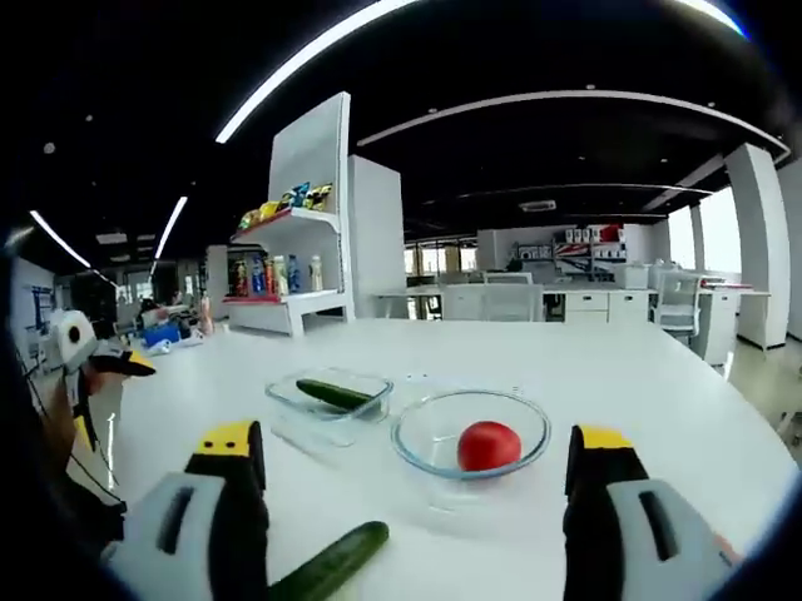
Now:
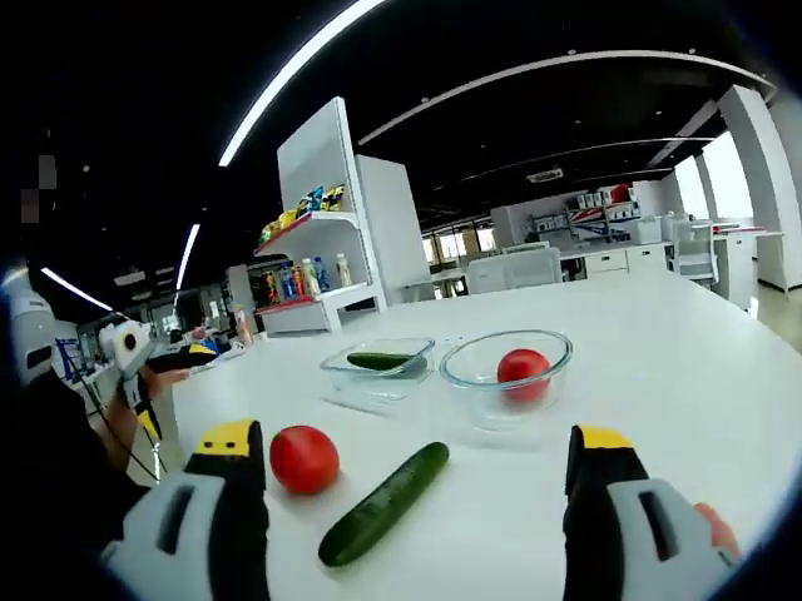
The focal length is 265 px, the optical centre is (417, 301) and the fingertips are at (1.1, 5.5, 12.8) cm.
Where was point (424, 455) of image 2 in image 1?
[360, 536]
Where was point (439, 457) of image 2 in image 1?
[377, 539]
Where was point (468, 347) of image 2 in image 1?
[428, 404]
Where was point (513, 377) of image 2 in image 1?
[475, 462]
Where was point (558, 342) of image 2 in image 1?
[534, 417]
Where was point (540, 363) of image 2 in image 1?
[510, 443]
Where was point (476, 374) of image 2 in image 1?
[433, 435]
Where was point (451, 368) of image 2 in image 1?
[405, 437]
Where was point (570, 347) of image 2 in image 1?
[548, 429]
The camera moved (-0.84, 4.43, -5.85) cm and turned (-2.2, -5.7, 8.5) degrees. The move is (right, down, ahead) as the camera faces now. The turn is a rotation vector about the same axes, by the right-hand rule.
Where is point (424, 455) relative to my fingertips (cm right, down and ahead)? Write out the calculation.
In image 1: (360, 536)
Lens distortion: too large to triangulate
Depth by eye ≈ 20.9 cm
Right of the camera ≈ 0.6 cm
Down from the camera ≈ 13.8 cm
From the fingertips = (right, down, depth) − fingertips = (0.6, 13.8, 20.9) − (1.1, 5.5, 12.8) = (-0.5, 8.3, 8.1) cm
Would closing now pinch that exact spot? no
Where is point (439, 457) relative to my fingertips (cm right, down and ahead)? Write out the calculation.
In image 1: (377, 539)
Lens distortion: too large to triangulate
Depth by eye ≈ 20.9 cm
Right of the camera ≈ 2.0 cm
Down from the camera ≈ 14.2 cm
From the fingertips = (right, down, depth) − fingertips = (2.0, 14.2, 20.9) − (1.1, 5.5, 12.8) = (0.9, 8.7, 8.1) cm
Would closing now pinch that exact spot? no
